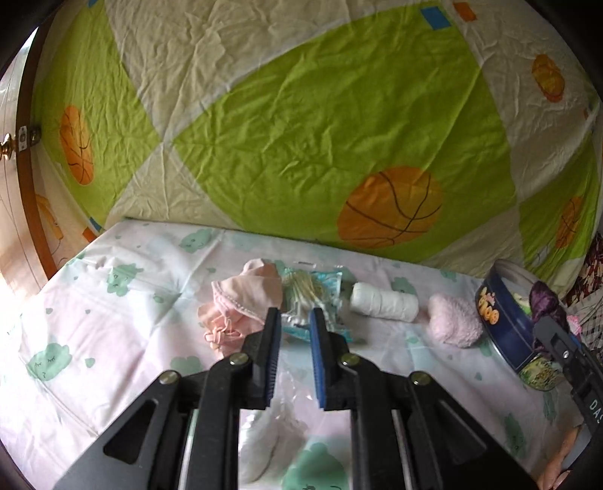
The range from the camera to the pink fluffy puff at (454,326) is 205 millimeters.
The picture puts the pink cloth at (245,298) at a depth of 202 millimeters.
The white bandage roll at (384,302) is at a depth of 233 millimeters.
Looking through the camera, the cloud-print bed sheet at (113,339) is about 156 millimeters away.
The cotton swab packet at (309,292) sits 224 millimeters from the camera.
Point (288,408) appears at a camera distance of 147 millimeters.
